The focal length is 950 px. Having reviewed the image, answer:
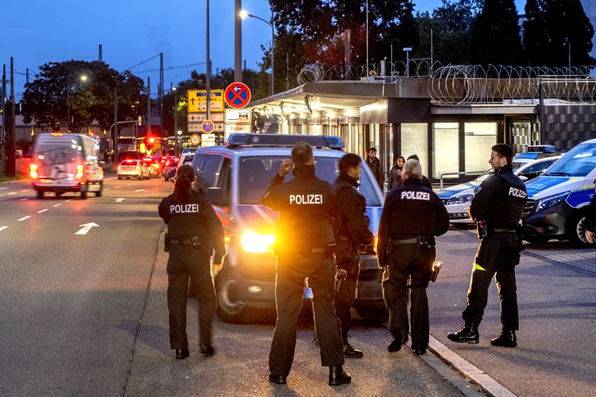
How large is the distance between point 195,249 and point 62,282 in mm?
5251

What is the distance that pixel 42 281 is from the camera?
1307 centimetres

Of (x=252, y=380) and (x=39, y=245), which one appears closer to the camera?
(x=252, y=380)

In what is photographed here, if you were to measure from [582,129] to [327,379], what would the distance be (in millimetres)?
33135

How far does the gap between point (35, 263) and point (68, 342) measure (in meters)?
6.84

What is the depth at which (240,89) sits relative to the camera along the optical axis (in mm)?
25562

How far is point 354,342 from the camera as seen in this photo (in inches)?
356

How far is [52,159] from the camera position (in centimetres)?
3653

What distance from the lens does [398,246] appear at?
840 centimetres

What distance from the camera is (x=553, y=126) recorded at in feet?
125

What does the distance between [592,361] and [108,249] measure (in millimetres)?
11281

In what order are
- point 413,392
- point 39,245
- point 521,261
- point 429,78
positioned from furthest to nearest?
1. point 429,78
2. point 39,245
3. point 521,261
4. point 413,392

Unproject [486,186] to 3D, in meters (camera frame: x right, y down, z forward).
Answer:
(1.74, -0.11, 8.76)

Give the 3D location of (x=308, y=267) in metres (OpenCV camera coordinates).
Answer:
(0.08, 0.53, 7.27)

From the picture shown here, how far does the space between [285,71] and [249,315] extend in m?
62.7

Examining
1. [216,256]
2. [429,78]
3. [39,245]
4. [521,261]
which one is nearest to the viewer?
[216,256]

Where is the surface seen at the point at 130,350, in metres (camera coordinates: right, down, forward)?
(-1.50, 1.35, 8.45)

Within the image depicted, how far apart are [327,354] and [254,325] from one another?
266 cm

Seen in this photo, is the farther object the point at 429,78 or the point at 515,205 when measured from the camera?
the point at 429,78

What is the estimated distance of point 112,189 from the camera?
46781mm

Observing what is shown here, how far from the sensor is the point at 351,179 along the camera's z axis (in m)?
8.15

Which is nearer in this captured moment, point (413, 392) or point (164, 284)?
point (413, 392)

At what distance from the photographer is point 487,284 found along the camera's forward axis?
8828mm
